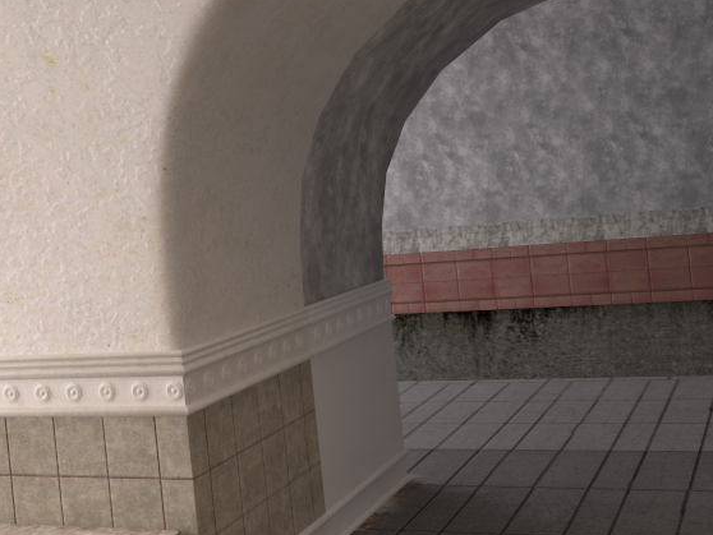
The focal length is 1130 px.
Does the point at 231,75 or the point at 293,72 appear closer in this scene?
the point at 231,75

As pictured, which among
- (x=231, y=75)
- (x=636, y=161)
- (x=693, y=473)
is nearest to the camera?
(x=231, y=75)

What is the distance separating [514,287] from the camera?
1239 centimetres

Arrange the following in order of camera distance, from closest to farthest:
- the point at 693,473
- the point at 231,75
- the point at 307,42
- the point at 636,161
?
the point at 231,75
the point at 307,42
the point at 693,473
the point at 636,161

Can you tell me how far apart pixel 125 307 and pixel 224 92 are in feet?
3.15

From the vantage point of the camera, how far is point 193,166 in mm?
4539

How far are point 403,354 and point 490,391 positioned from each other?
3.54 metres

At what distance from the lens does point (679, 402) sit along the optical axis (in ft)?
27.9

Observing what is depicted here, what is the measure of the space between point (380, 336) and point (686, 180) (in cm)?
598

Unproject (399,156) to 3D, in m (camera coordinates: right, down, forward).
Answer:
(0.47, -1.23, 12.53)

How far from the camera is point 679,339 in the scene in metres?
12.0

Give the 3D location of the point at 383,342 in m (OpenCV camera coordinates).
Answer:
(0.16, 0.44, 6.79)

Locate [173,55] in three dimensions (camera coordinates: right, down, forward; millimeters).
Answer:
(-677, -784, 4118)

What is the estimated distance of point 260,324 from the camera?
5198 millimetres

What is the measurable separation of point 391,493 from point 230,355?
84.6 inches

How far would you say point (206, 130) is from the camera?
4.54 meters

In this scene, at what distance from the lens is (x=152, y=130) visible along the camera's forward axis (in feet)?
14.1

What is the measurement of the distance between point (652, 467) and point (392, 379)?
1.58 metres

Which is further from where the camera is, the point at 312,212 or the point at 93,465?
the point at 312,212

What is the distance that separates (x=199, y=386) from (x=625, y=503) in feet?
8.79

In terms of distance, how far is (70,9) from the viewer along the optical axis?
413 cm

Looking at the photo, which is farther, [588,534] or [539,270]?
[539,270]

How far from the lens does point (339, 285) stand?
6.20 metres
